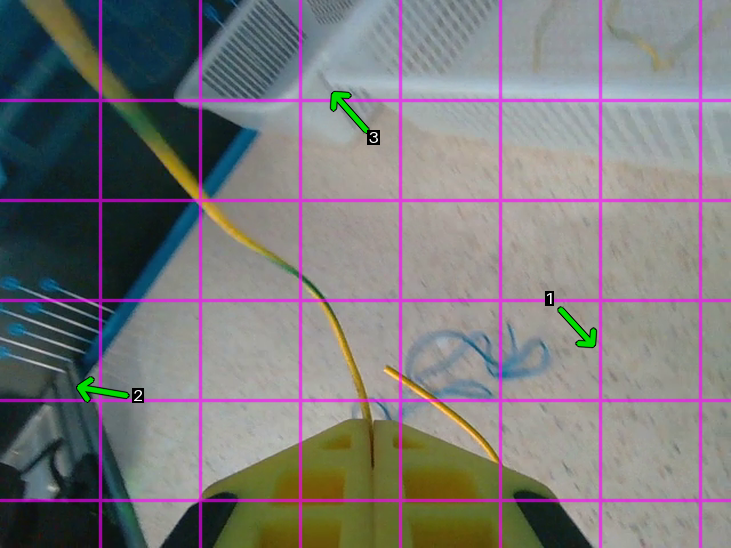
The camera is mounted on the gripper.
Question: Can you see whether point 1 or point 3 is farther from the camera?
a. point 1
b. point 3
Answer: b. point 3

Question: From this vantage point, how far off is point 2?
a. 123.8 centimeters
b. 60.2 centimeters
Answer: b. 60.2 centimeters

